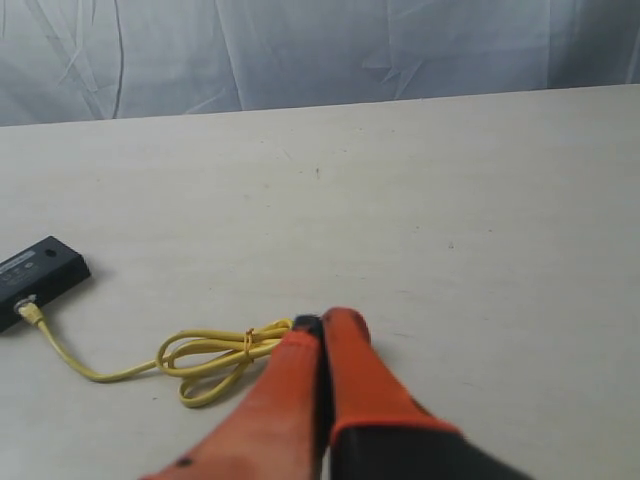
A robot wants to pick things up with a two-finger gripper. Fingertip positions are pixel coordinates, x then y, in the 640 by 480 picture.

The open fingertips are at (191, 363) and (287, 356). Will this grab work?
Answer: No

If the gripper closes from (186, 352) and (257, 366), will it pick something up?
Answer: No

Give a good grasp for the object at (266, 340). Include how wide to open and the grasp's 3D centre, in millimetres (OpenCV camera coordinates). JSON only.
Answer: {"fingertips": [[207, 324], [232, 401]], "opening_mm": 70, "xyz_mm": [-68, 94, 334]}

